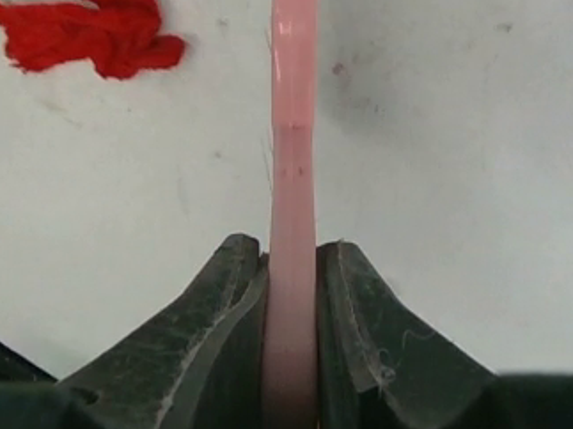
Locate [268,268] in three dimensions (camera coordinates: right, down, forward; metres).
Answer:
(-0.003, 0.009, 0.131)

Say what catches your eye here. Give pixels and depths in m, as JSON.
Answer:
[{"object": "red scrap", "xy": [82, 31], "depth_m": 0.307}, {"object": "pink brush", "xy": [295, 84], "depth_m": 0.159}]

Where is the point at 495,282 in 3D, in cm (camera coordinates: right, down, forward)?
(10.7, 3.5, 39.5)

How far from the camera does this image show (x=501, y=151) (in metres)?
0.357

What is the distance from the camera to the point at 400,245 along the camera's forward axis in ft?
1.245

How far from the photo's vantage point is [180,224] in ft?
1.199

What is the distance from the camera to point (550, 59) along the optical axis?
33.5 centimetres

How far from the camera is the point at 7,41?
31.0 cm

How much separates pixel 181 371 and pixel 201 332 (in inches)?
0.48

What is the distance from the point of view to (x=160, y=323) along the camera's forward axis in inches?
3.78

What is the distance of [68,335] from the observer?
15.49 inches

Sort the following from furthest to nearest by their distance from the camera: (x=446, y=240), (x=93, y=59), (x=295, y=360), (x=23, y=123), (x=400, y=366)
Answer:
(x=446, y=240)
(x=23, y=123)
(x=93, y=59)
(x=295, y=360)
(x=400, y=366)

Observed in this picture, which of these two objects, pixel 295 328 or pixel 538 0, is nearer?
pixel 295 328

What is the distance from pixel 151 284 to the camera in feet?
1.251

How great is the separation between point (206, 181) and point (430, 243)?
4.50 inches

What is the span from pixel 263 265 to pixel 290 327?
0.011m

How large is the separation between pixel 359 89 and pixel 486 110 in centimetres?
6.0

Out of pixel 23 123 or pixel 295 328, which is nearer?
pixel 295 328
